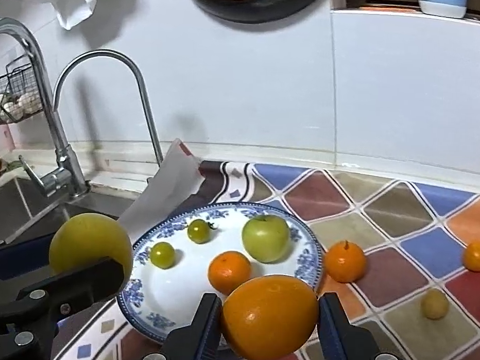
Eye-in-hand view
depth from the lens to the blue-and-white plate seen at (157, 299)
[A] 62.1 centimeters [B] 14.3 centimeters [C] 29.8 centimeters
[C]
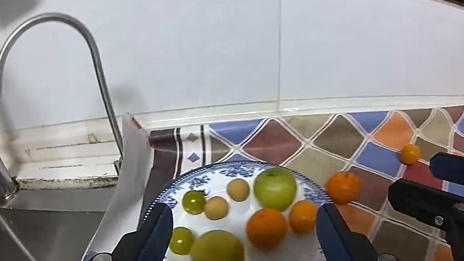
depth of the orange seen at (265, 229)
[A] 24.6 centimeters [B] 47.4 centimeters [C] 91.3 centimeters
[A]
